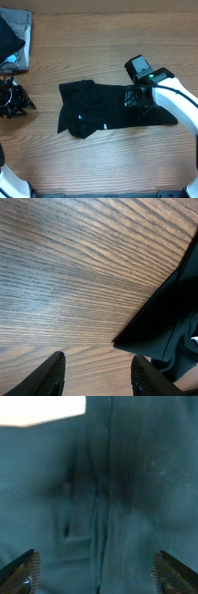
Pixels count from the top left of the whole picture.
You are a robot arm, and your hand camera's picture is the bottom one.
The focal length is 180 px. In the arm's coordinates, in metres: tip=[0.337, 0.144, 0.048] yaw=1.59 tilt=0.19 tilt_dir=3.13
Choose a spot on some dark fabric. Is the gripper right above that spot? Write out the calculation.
Dark fabric: pixel (152, 478)
Where the gripper would land: (95, 522)
Error right in the image ≈ 0.045 m
Error up in the image ≈ 0.036 m
Image right, in the arm's axes = (cos(yaw), sin(yaw)) = (cos(1.59), sin(1.59)) = (-0.019, 1.000)
Image up, in the arm's axes = (-sin(yaw), cos(yaw)) = (-1.000, -0.019)
Move = error right · image right + error up · image up = 0.045 · (-0.019, 1.000) + 0.036 · (-1.000, -0.019) = (-0.037, 0.044) m
New position = tip + move = (0.337, 0.144) + (-0.037, 0.044) = (0.300, 0.188) m
Length of the move = √((-0.037)² + 0.044²) = 0.057 m
Lined up (within 0.02 m)? 0.057 ≥ 0.02, so no
